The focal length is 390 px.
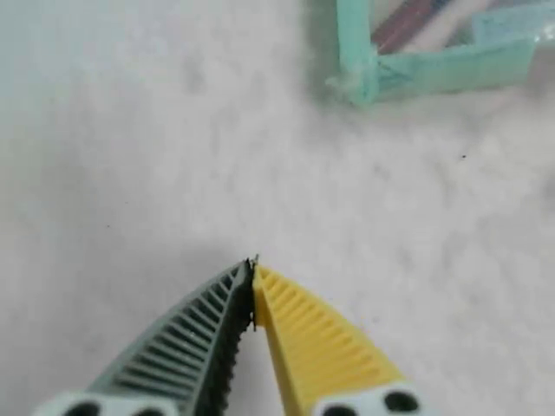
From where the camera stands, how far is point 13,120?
187mm

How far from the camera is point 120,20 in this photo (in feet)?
0.620

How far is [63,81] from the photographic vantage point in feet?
0.620

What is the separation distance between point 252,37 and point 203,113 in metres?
0.041

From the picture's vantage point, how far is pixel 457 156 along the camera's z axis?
15.3 cm

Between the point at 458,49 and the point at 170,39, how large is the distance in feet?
0.408

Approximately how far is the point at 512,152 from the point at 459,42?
0.159 feet

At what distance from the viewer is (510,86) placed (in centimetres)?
15.4

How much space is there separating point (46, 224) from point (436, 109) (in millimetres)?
176

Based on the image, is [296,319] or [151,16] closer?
[296,319]

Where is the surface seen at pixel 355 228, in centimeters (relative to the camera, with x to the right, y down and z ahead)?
(3.1, 0.8, 15.6)

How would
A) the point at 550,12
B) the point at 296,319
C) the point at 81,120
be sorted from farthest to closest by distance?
1. the point at 81,120
2. the point at 550,12
3. the point at 296,319

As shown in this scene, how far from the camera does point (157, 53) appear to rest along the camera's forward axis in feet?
0.600

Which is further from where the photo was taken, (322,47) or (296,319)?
(322,47)

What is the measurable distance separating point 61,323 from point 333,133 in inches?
5.59

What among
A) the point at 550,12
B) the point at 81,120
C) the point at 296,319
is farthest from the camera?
the point at 81,120

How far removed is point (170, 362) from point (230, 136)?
0.106 meters

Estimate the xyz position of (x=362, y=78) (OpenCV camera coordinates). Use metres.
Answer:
(0.035, -0.053, 0.160)

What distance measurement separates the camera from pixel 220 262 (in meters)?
0.162

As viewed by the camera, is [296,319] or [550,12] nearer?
[296,319]

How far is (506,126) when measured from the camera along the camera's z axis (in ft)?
0.498

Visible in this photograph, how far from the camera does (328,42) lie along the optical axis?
0.555 feet

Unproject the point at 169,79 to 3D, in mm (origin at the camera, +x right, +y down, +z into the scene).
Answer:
(-50, -59, 180)
